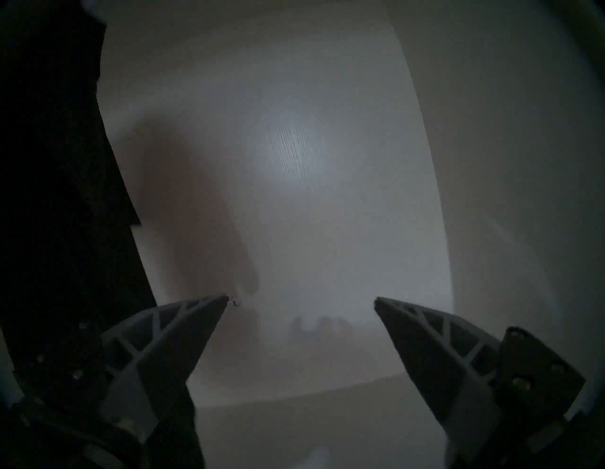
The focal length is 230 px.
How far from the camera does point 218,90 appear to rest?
0.47 meters

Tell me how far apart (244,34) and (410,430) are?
91.3cm

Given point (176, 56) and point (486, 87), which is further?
point (176, 56)

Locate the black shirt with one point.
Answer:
(49, 163)

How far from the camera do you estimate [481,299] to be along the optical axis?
0.42 meters

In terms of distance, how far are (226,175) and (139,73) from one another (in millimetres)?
352

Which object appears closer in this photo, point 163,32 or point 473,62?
point 473,62

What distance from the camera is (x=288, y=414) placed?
19.66 inches

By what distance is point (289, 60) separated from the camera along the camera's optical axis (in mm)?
466

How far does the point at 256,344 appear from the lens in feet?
1.75

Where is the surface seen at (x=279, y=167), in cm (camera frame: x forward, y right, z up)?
(49.0, -4.5, 14.2)

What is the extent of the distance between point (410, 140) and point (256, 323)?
0.54 meters

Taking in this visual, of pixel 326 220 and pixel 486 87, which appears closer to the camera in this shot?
pixel 486 87

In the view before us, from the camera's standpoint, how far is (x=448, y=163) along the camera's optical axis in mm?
441

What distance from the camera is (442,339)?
0.222 feet

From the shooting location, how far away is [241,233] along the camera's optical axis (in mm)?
505

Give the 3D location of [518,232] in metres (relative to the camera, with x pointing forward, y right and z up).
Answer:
(0.299, 0.330, 0.002)

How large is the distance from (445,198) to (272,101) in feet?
1.42
